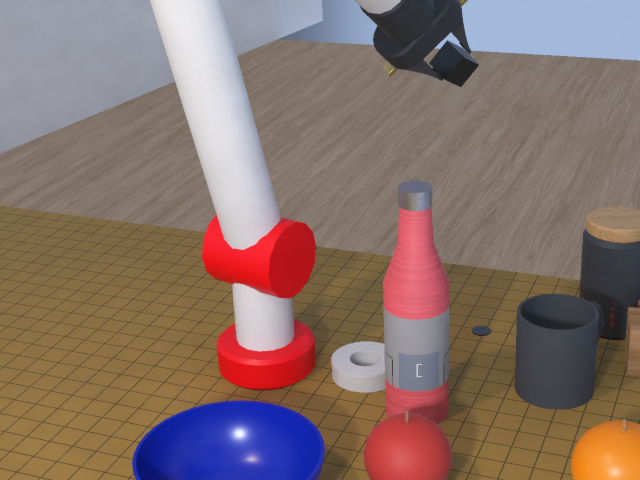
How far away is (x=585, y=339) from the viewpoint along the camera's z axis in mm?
1049

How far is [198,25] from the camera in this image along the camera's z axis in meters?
0.94

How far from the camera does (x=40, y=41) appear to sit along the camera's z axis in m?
4.57

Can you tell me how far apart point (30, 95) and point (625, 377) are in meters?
3.83

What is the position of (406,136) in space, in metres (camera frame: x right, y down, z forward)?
(0.344, -0.412, 4.479)

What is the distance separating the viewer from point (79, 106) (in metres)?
4.83

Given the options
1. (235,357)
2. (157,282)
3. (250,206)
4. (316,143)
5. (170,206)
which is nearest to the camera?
(250,206)

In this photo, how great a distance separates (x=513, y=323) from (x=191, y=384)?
0.36 m

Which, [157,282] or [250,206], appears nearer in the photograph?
[250,206]

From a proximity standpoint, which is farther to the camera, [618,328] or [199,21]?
[618,328]

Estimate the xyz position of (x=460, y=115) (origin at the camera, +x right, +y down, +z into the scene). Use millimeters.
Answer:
(586, -519, 4694)

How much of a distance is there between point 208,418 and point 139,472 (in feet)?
0.31

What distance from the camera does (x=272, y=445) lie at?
99.7cm

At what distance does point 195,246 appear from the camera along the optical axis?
4.785ft

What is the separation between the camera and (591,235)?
1165 millimetres

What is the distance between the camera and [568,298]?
110.3 centimetres

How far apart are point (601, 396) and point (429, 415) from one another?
176 mm
